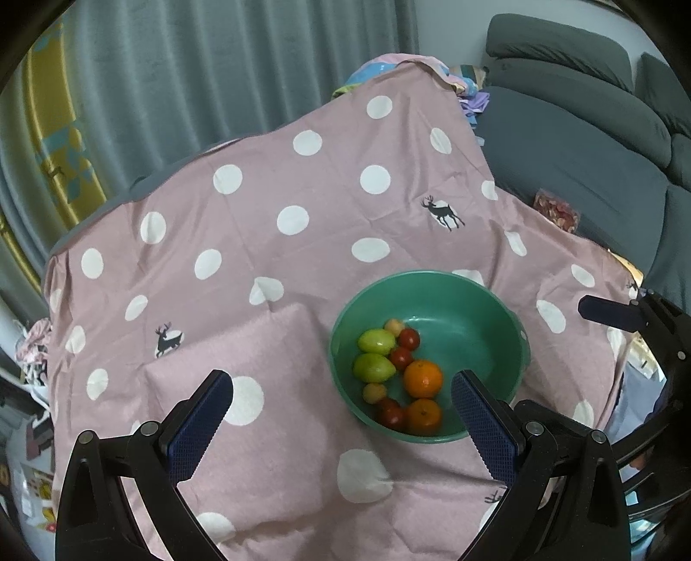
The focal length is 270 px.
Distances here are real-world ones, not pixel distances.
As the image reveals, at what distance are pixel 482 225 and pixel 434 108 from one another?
0.30 metres

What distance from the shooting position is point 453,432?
0.769 feet

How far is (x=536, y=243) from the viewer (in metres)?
0.48

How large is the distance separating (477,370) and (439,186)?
421 millimetres

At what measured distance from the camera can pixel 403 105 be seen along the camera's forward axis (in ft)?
1.62

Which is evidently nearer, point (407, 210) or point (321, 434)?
point (321, 434)

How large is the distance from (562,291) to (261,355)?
53.1 centimetres

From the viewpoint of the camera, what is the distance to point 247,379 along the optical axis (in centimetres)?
33.1

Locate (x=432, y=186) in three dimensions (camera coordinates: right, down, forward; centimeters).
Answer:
(19.9, -24.2, 53.8)

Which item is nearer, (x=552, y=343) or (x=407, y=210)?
(x=552, y=343)

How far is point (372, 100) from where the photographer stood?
51.9 cm

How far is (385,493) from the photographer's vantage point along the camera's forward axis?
7.71 inches

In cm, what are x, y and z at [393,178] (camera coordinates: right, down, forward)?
(11.0, -25.9, 54.3)

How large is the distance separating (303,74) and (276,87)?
121 millimetres

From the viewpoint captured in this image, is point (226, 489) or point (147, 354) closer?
point (226, 489)

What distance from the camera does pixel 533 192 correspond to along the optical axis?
1.619 feet

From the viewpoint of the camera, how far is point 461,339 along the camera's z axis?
324 millimetres
